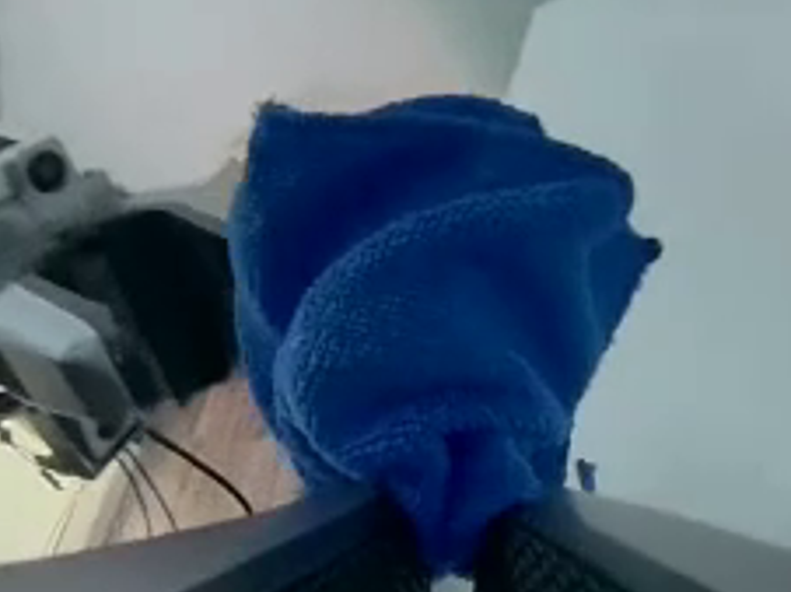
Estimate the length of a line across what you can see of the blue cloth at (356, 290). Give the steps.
Physical size ≈ 7.7 cm
Edges: (233, 239), (585, 387)
Apparent size = √((585 − 233)² + (387 − 239)²) = 382 px
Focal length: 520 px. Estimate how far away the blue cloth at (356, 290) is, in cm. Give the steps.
Distance = focal length × physical size / apparent size = 520 × 7.7 / 382 = 10.5 cm
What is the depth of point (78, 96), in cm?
259.9
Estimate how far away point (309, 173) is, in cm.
10.1
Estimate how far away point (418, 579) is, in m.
0.10
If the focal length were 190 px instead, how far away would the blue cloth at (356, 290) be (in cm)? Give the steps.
Distance = focal length × physical size / apparent size = 190 × 7.7 / 382 = 3.8 cm
